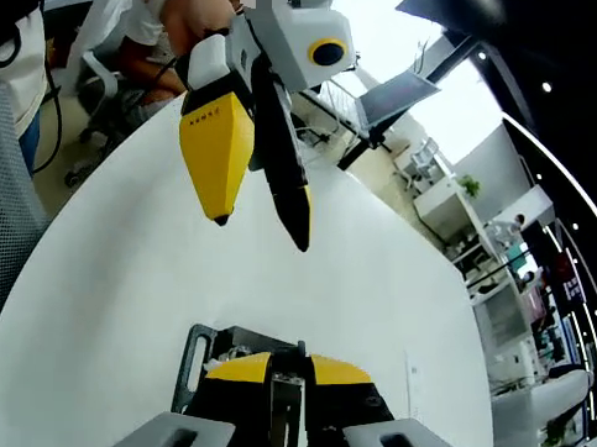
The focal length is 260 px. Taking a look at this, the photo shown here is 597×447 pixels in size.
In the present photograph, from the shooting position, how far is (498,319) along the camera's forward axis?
146.8 cm

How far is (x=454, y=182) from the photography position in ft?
11.664

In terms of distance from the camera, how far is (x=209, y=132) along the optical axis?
0.304ft

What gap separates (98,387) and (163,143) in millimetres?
331

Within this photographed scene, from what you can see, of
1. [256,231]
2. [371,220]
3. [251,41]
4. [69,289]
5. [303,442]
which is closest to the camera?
[251,41]

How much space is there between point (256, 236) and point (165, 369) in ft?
0.706

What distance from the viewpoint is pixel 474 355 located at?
64.9cm

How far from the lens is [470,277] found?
3.595m

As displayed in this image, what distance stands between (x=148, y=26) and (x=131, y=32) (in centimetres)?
6.0

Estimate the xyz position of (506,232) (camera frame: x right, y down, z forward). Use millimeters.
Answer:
(3542, 130, 3414)

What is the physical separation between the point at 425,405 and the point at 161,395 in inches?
18.40

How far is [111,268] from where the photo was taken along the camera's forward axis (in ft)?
0.675

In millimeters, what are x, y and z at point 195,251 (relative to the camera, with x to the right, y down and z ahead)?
(-118, 32, 284)

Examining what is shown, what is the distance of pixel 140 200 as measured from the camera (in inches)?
10.55

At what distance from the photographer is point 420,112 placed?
409.1 centimetres

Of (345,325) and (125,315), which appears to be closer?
(125,315)

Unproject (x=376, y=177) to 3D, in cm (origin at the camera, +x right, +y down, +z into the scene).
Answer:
(111.6, -66.1, 358.4)

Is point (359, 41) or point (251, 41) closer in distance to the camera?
point (251, 41)

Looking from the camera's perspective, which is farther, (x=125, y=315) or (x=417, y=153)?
(x=417, y=153)

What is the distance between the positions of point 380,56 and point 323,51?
14.459 feet

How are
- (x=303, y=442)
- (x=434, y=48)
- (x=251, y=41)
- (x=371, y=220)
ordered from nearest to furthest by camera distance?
1. (x=251, y=41)
2. (x=303, y=442)
3. (x=371, y=220)
4. (x=434, y=48)

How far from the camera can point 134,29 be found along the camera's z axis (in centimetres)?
47.9

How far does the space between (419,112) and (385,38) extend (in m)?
1.498
